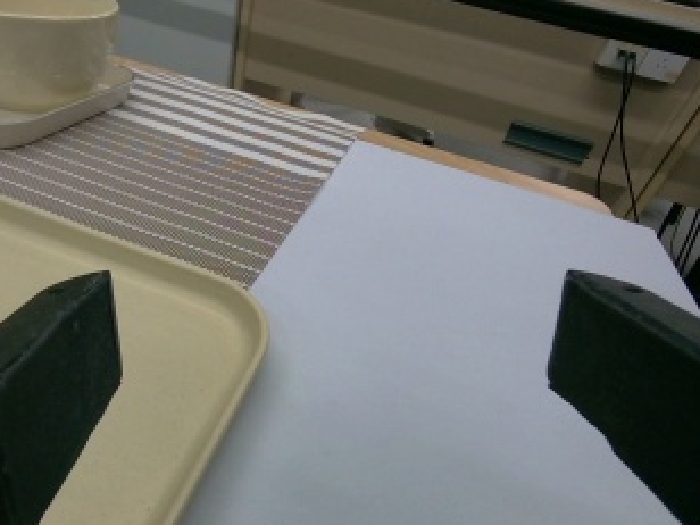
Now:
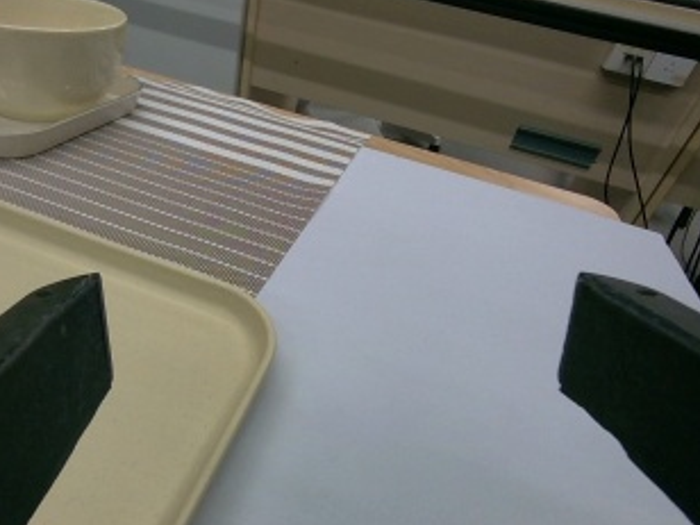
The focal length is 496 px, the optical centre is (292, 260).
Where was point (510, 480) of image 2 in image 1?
[502, 473]
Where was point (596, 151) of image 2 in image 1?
[588, 146]
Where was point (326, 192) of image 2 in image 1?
[320, 185]
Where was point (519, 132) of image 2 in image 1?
[513, 128]
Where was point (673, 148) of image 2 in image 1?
[665, 145]
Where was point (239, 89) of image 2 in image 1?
[233, 81]
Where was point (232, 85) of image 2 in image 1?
[226, 77]
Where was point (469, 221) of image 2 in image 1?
[463, 215]
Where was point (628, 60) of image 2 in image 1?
[621, 56]
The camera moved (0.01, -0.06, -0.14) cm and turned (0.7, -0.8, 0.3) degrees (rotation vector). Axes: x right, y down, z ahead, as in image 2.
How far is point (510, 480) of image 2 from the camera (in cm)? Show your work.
Same point in image 1: (502, 473)
Lens distortion: small
Without the rotation = (502, 473) rotated by (-0.7, 0.8, -0.3) degrees = (513, 480)
Shift in x = 513 − 510 = 3 px, too small to triangulate
Depth ≈ 16.8 cm
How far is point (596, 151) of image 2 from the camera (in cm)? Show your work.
Same point in image 1: (588, 146)
Lens distortion: small
Without the rotation = (588, 146) rotated by (-0.7, 0.8, -0.3) degrees = (596, 150)
Shift in y = 150 − 151 = -1 px, too small to triangulate
Depth ≈ 127.0 cm
